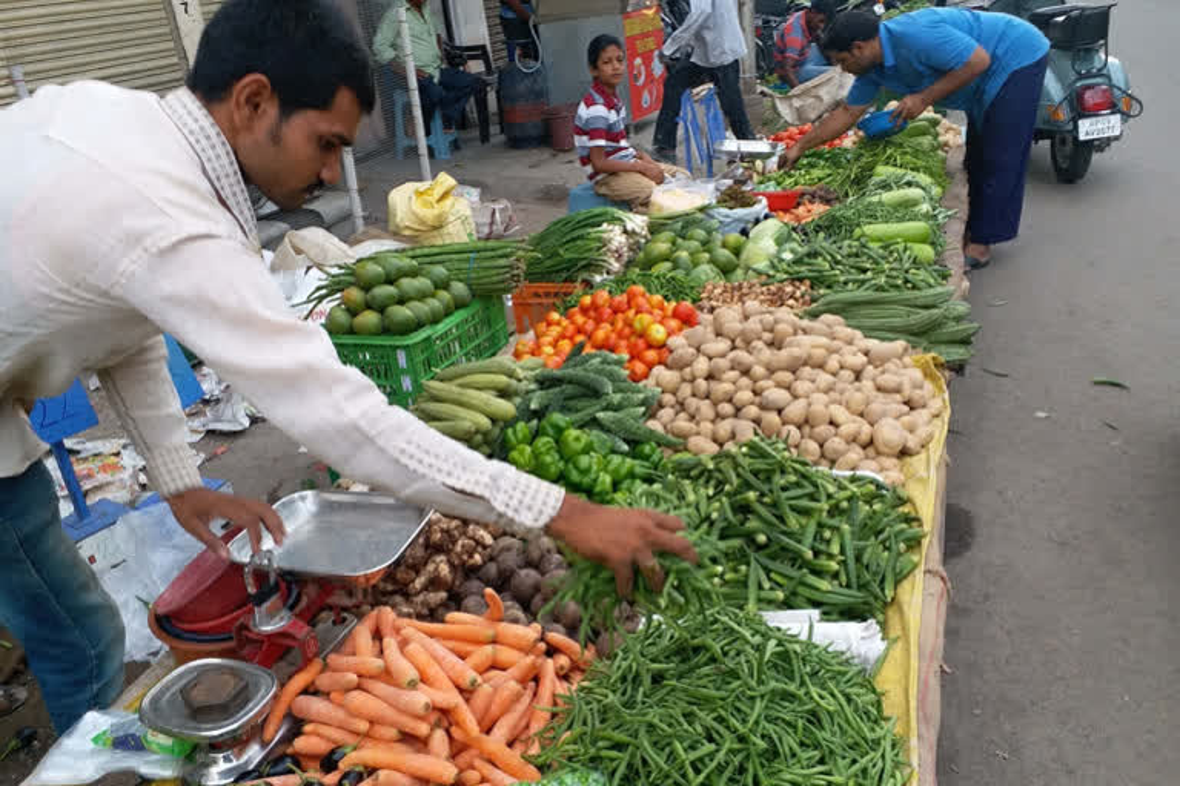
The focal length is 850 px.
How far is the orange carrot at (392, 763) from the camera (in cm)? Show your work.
Edge pixels: (346, 754), (458, 775)
Real size: about 29.6 cm
Apparent size = sqrt((458 - 346)^2 + (775 - 754)^2) = 114 px
Distance from the camera = focal length * real size / apparent size = 850 * 29.6 / 114 = 220.7 cm
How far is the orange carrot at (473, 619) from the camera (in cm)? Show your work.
Edge pixels: (444, 616), (497, 621)
Real size: about 17.0 cm
Apparent size = sqrt((497 - 444)^2 + (621 - 616)^2) = 53 px
Distance from the camera = focal length * real size / apparent size = 850 * 17.0 / 53 = 272.6 cm
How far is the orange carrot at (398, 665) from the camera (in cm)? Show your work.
Edge pixels: (382, 639), (414, 687)
Real size: about 16.0 cm
Apparent size = sqrt((414 - 382)^2 + (687 - 639)^2) = 58 px
Distance from the camera = focal length * real size / apparent size = 850 * 16.0 / 58 = 234.5 cm
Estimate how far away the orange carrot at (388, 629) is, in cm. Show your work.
Edge pixels: (382, 606), (385, 646)
Real size: about 12.2 cm
Apparent size = sqrt((385 - 382)^2 + (646 - 606)^2) = 40 px
Distance from the camera = focal length * real size / apparent size = 850 * 12.2 / 40 = 259.2 cm
